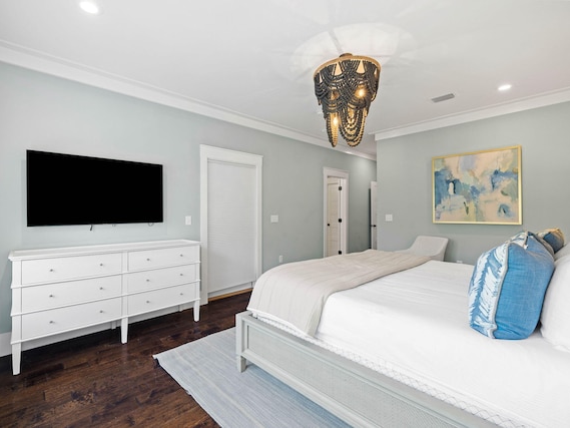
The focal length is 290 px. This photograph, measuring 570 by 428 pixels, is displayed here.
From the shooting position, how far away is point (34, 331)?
7.05 ft

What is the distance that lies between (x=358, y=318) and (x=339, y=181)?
502 cm

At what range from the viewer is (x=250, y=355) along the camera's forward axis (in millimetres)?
2099

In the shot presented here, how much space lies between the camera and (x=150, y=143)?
3.24m

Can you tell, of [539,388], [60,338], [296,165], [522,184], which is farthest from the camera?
[296,165]

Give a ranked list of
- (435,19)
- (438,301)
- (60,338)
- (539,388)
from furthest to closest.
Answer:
(60,338), (435,19), (438,301), (539,388)

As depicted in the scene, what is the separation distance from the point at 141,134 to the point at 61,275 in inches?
66.0

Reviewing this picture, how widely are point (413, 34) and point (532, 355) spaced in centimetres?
228

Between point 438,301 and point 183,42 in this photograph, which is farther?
point 183,42

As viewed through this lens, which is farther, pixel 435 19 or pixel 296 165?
pixel 296 165

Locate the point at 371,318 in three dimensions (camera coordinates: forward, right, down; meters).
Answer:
(1.56, 0.46, 0.56)

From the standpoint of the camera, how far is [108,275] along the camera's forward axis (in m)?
2.51

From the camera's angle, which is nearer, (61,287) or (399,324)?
(399,324)

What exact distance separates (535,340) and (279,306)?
1.29 meters

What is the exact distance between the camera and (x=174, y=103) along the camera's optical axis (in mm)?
3414

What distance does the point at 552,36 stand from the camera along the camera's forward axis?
242 centimetres

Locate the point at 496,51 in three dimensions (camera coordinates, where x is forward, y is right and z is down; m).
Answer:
(2.61, 1.84, -1.42)

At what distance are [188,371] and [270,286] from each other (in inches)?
37.2

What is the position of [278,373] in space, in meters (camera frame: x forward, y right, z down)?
(1.89, -0.04, 1.05)

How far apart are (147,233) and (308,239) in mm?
2882

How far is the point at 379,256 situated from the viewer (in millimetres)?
3027

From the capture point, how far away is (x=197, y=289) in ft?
10.4

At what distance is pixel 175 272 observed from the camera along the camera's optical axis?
2.97m
